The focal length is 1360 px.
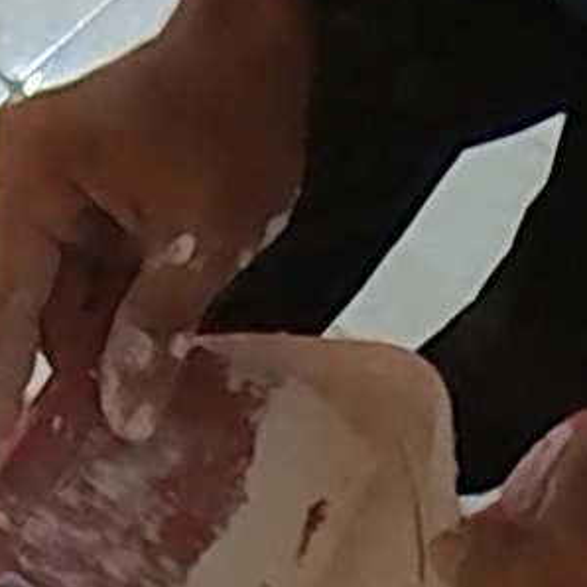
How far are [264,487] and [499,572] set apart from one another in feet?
0.24

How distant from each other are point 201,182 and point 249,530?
4.21 inches

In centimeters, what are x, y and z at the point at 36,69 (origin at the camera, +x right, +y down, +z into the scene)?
(-27.1, -23.6, 145.1)

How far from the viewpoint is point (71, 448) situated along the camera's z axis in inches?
14.13

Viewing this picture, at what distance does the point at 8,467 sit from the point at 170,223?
2.93 inches

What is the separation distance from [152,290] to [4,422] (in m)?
0.05

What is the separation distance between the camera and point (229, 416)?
396mm

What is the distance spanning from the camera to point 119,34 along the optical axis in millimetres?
1486

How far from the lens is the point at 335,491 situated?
418mm

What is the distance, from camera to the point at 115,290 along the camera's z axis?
0.37 meters

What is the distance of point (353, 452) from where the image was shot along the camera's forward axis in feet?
1.39

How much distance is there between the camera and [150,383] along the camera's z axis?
0.36 metres

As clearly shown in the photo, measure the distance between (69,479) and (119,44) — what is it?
3.875 feet

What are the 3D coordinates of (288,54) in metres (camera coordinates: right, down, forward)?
(-0.001, -0.066, 0.379)

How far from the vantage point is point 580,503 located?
0.40m

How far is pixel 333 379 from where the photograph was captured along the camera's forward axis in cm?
44.4

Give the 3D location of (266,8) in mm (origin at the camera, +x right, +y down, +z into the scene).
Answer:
(-7, -78, 377)
